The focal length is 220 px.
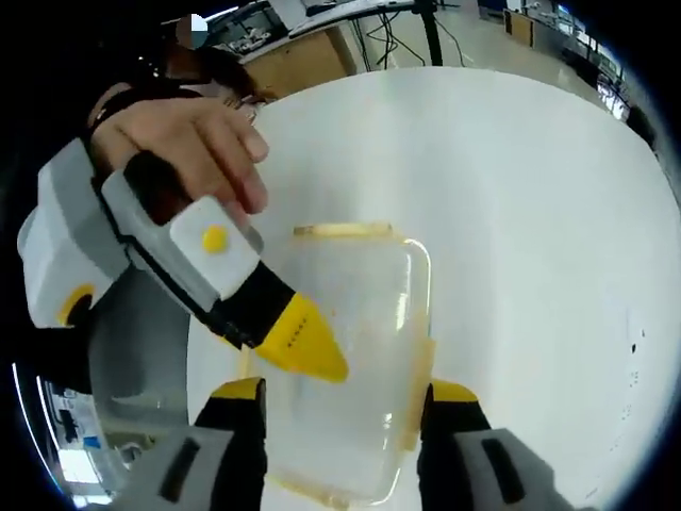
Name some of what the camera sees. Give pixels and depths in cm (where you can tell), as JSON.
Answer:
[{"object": "stand", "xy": [426, 21]}, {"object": "container", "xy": [362, 351], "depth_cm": 17.7}]

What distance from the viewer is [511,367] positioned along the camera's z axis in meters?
0.131

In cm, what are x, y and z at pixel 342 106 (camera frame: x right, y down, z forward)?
(0.0, -25.3, 27.4)

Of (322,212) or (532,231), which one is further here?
(322,212)

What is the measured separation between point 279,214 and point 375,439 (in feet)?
0.825

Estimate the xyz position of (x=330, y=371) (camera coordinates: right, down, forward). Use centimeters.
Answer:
(-0.5, 4.5, 9.6)

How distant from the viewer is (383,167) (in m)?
0.217

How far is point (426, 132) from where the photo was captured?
8.34 inches

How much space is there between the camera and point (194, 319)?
25.7 centimetres

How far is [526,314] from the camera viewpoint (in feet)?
0.449

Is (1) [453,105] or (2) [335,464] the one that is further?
(1) [453,105]

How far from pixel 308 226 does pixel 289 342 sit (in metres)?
0.166

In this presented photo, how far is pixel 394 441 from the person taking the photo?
0.478 ft

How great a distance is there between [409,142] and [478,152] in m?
0.080

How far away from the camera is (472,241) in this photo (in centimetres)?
16.8

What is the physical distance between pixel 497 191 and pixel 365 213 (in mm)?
137

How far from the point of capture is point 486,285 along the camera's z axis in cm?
15.6
